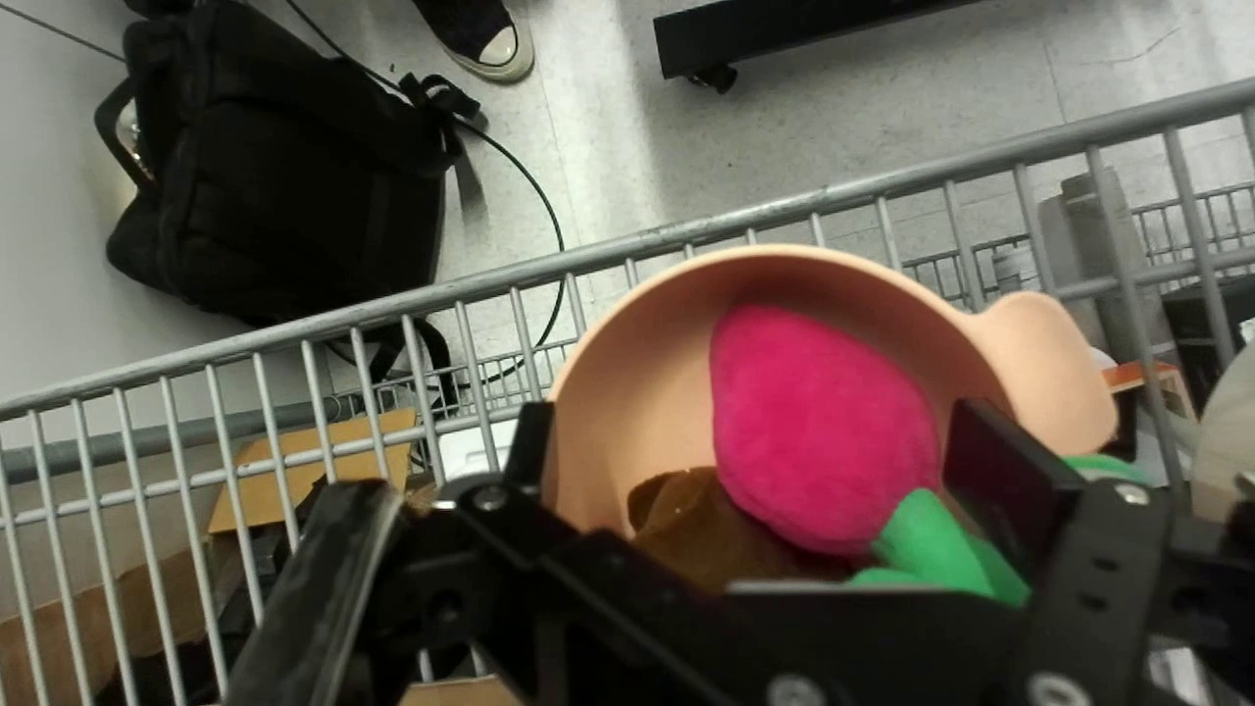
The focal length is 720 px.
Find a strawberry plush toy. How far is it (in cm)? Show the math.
Pixel: (824, 422)
Endpoints: (810, 549), (920, 390)
Apparent size = √((920 − 810)² + (549 − 390)²) = 193 px
Real size ≈ 4.7 cm
Distance from the camera = focal length × real size ÷ apparent size = 720 × 4.7 ÷ 193 = 17.5 cm
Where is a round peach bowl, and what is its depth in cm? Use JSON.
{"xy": [627, 391], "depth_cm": 19.9}
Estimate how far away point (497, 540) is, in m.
0.104
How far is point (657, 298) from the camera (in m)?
0.181
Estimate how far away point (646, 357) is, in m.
0.197
